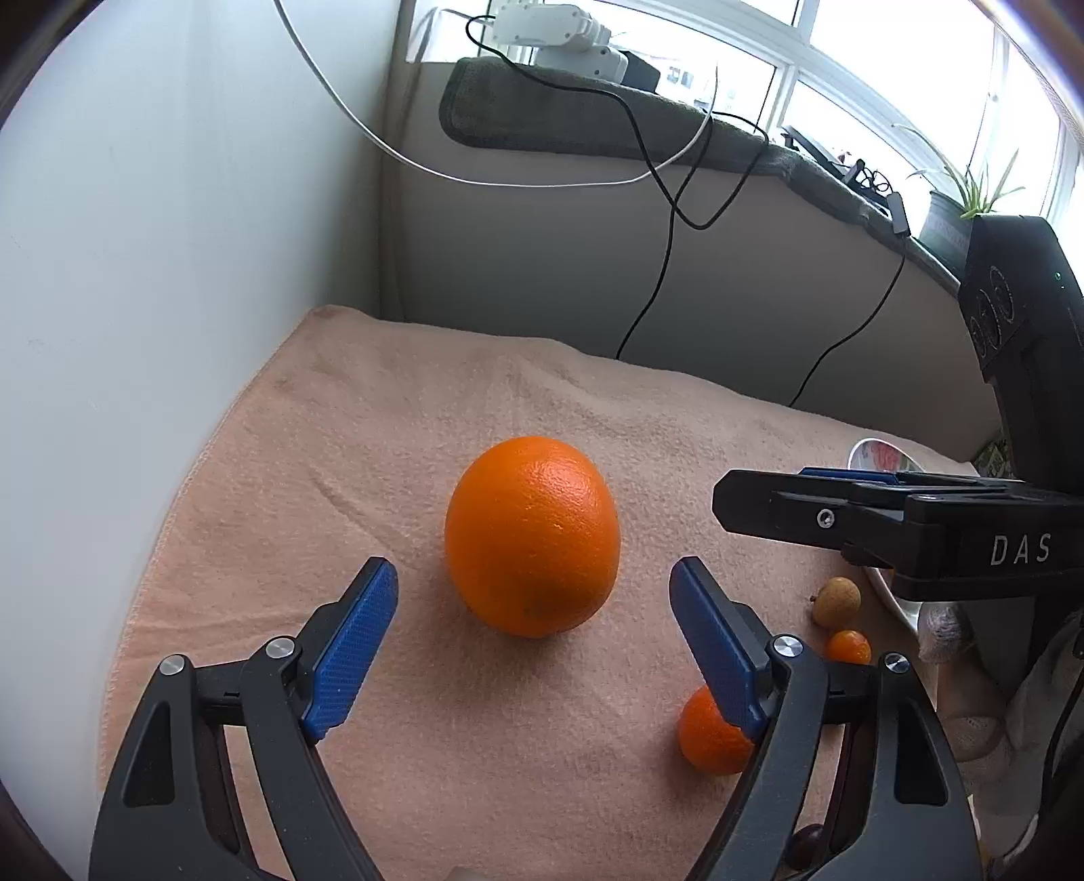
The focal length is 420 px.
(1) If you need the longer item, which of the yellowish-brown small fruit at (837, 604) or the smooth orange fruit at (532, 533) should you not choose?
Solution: the yellowish-brown small fruit
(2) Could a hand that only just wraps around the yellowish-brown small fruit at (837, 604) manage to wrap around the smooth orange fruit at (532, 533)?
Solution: no
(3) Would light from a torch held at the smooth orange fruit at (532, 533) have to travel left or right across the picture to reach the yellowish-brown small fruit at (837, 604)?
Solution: right
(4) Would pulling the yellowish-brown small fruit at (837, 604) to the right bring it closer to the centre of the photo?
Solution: no
